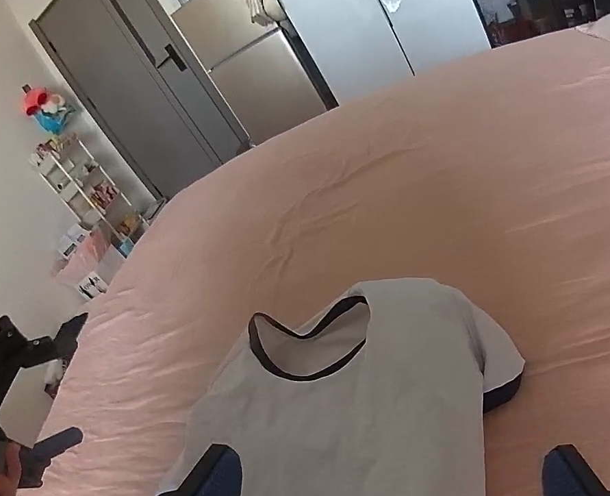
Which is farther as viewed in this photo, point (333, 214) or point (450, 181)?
point (333, 214)

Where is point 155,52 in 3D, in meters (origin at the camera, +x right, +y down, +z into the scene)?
(-0.991, -1.257, 2.356)

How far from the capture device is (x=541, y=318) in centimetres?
33.2

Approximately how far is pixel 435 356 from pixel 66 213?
2.552 meters

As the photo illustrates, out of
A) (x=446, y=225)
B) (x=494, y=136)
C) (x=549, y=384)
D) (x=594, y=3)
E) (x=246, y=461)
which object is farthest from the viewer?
(x=594, y=3)

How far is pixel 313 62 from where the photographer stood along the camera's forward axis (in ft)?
6.238

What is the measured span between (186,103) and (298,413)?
2.571 m

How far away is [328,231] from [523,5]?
1.704 metres

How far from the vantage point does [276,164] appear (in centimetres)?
107.6

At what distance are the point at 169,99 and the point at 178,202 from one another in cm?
153.5

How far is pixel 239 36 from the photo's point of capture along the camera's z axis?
186.6cm

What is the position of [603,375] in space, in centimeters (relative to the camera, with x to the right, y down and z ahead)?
(23.0, 9.2, 25.6)

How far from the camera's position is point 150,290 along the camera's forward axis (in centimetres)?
91.8

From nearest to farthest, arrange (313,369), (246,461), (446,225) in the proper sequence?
(246,461)
(313,369)
(446,225)

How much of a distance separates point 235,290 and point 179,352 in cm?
13.6

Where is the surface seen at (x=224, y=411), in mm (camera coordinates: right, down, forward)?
(-89, 164, 410)

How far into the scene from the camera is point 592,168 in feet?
1.472

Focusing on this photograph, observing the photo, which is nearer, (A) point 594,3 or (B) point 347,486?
(B) point 347,486

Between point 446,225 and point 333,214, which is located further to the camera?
point 333,214

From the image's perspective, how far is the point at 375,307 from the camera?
1.237 feet

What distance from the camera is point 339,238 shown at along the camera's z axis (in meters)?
0.631

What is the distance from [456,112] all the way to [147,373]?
0.747 m

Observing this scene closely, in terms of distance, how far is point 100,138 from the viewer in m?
2.674
